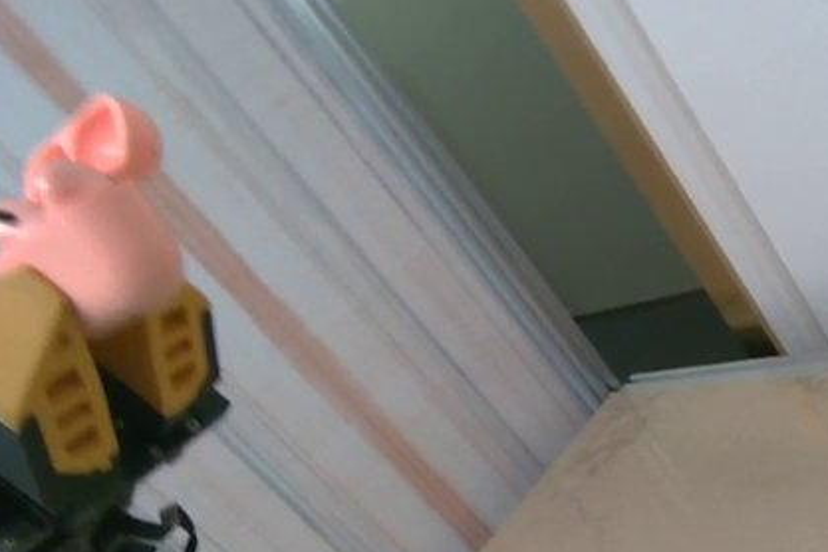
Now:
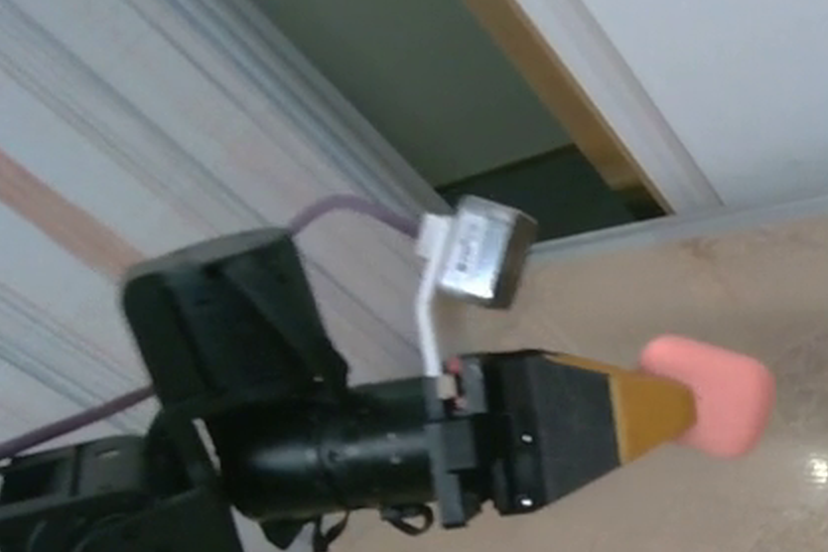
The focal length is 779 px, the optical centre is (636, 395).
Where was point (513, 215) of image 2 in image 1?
moved
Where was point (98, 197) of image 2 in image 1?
[298, 293]
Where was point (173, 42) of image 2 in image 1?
[378, 175]
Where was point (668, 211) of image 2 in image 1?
[781, 352]
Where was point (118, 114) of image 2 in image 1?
[326, 228]
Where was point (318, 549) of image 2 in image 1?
moved
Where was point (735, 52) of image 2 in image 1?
out of view
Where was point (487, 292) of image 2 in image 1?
moved
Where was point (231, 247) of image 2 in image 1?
moved
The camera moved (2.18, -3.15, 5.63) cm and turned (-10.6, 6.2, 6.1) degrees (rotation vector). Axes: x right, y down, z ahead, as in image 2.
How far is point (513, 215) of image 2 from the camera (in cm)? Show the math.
Same point in image 1: it moved, so can't triangulate
Depth by eye ≈ 31.9 cm
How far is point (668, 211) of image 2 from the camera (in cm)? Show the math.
Same point in image 1: (781, 352)
Lens distortion: small
With the camera's turn undone = (781, 352) rotated by (10.6, -6.2, -6.1) degrees = (685, 195)
Shift in x = 685 − 668 = 17 px
Pixels from centre = 685 − 636 = 49 px
Depth = (focal length × move right − pixels from centre × move ahead) ÷ shift = (779 × 2.18 − 49 × 5.63) ÷ 17 = (1698.22 − 275.87) ÷ 17 = 1422.35 ÷ 17 = 83.7 cm
